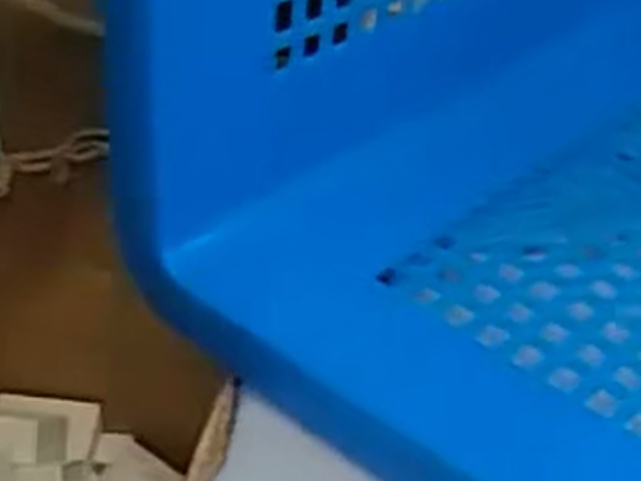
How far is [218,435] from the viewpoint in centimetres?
41.8

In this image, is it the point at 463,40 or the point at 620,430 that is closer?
the point at 620,430

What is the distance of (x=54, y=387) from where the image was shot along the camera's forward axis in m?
1.161

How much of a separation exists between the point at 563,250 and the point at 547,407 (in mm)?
76

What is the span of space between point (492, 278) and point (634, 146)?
0.117m

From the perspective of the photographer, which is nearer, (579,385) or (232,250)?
(579,385)

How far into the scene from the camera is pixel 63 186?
1017 millimetres

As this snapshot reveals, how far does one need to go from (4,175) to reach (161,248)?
585mm

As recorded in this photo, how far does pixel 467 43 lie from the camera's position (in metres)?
0.508

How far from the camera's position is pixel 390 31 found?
1.535 feet

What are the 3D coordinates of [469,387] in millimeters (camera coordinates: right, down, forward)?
(47, 46, 397)

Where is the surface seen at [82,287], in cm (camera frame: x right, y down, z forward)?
(-19.9, 4.1, 109.6)

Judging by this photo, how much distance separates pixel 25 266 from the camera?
1075 mm

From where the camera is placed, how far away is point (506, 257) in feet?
1.466

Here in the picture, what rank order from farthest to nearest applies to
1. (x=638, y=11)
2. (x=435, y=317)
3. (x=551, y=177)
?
(x=638, y=11), (x=551, y=177), (x=435, y=317)

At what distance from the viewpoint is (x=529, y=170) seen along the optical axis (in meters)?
0.510

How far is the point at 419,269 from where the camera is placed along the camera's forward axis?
441 millimetres

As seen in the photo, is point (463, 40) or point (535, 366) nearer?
point (535, 366)

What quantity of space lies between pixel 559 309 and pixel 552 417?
0.052 metres

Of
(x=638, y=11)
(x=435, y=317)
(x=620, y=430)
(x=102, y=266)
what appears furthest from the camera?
(x=102, y=266)

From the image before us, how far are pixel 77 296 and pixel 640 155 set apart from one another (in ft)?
2.234

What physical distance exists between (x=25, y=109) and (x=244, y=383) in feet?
2.899

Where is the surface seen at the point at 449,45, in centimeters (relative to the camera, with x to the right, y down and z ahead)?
(5.1, -7.6, 50.0)
